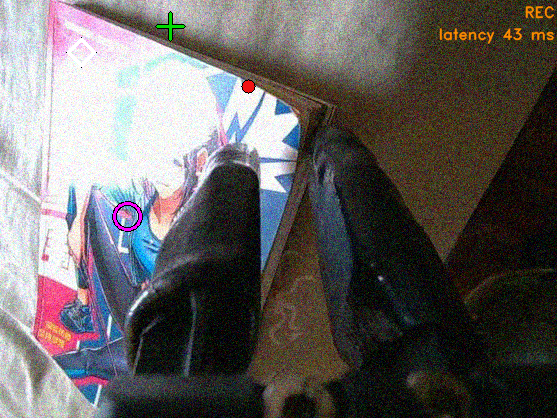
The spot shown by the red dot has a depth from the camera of 12.2 cm.
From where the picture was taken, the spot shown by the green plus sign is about 13.4 cm away.
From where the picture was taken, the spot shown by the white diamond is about 15.9 cm away.
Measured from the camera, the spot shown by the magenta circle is 16.5 cm away.
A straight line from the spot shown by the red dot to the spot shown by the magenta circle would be 8.7 cm long.
